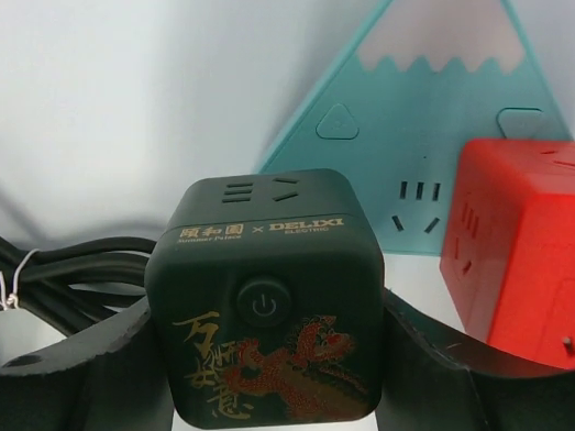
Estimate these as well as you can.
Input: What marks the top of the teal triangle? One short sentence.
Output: It has a pale, jagged-edged tip like a snow-capped mountain.
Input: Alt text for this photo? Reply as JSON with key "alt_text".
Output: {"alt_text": "A dark cube-shaped power socket in front of a teal triangular socket and a red block, with black cable on the left."}
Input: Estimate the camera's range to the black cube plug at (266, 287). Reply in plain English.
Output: The black cube plug at (266, 287) sits about 0.100 m away.
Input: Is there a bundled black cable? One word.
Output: Yes
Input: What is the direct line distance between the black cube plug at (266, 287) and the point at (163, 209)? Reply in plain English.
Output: Best guess: 0.126 m.
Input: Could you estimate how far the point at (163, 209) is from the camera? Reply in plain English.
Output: That's 0.211 m.
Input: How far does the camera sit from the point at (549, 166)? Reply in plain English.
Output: The depth is 0.139 m.
